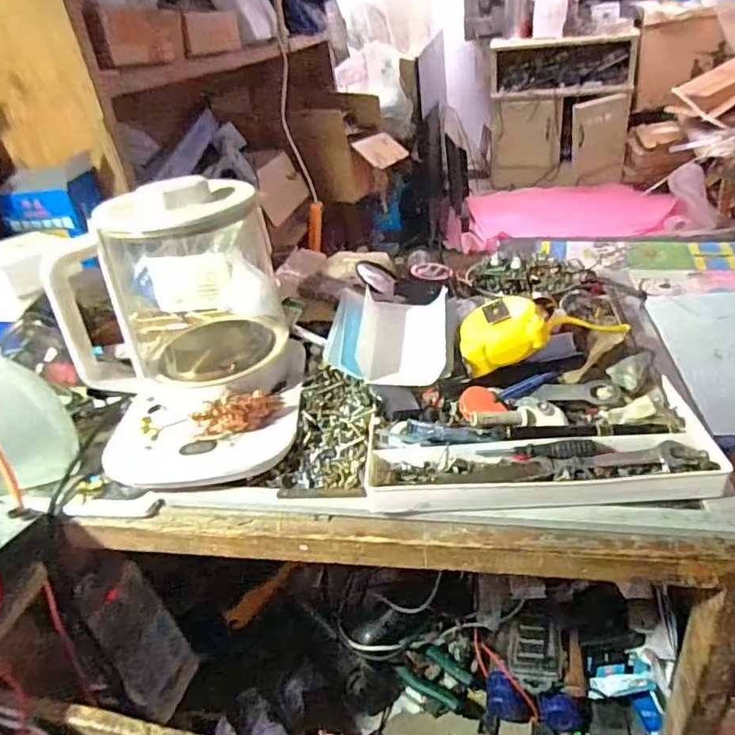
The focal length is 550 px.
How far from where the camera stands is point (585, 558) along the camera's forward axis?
0.40 meters

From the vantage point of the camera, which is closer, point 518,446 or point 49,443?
point 518,446

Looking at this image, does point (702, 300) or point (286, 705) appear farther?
point (702, 300)

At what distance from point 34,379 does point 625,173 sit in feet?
8.21

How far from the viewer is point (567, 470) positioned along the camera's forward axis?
16.88 inches

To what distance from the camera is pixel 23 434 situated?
1.657 ft

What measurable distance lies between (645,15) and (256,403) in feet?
8.69

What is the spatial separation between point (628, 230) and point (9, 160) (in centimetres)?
194.1

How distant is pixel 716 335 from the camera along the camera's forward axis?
135.8cm

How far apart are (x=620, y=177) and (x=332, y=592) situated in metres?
2.33

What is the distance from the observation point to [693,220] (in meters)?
1.95

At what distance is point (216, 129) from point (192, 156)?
21.5 centimetres

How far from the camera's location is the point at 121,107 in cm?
131.7

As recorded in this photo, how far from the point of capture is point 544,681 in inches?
24.91

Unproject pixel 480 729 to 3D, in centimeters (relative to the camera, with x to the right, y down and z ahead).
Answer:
(13.3, 42.0, 66.8)

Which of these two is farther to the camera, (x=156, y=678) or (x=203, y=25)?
(x=203, y=25)

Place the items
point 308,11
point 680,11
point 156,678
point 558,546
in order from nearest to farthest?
1. point 558,546
2. point 156,678
3. point 308,11
4. point 680,11

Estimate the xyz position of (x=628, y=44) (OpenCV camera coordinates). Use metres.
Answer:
(1.070, -1.326, 2.153)

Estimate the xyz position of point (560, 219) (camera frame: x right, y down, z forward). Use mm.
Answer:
(779, -600, 2173)

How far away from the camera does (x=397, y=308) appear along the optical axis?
586mm

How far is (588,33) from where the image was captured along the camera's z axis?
87.86 inches

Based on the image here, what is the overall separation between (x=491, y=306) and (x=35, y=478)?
437 millimetres

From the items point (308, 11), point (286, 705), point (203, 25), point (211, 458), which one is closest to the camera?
point (211, 458)
